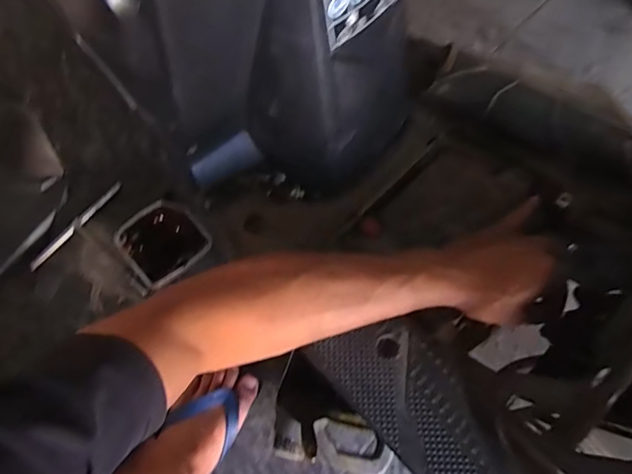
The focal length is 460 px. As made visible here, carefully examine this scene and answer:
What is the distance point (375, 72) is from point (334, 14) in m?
0.095

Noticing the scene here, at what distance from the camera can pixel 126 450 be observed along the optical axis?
0.905 ft

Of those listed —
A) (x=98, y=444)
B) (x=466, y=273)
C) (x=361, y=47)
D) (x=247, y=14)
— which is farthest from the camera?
(x=466, y=273)

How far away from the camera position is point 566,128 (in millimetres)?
470

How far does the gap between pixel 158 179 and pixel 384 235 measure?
17.42 inches

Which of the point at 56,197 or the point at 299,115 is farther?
the point at 56,197

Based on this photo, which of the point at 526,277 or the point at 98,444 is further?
the point at 526,277

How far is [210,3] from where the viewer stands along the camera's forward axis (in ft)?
0.946

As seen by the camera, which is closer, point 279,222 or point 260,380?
point 279,222

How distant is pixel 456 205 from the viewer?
50.3 cm

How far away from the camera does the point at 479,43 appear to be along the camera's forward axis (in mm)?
911

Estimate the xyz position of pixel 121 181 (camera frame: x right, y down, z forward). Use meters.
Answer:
(-0.332, -0.096, 0.767)

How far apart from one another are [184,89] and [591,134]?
0.385m

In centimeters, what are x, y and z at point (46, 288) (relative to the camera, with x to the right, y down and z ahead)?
(-43.3, 8.2, 72.3)

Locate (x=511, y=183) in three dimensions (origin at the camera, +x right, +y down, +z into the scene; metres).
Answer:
(0.208, -0.058, 0.506)

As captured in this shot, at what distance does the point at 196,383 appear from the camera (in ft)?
2.215

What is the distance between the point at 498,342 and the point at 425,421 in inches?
15.57

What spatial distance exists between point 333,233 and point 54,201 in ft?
1.744

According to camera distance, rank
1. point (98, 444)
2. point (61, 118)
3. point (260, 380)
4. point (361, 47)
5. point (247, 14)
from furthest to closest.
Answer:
point (61, 118)
point (260, 380)
point (361, 47)
point (247, 14)
point (98, 444)

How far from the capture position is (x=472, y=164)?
1.713 feet

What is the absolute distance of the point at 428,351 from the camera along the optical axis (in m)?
0.429

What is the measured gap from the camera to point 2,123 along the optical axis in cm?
71.8

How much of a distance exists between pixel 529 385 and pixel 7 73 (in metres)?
0.978
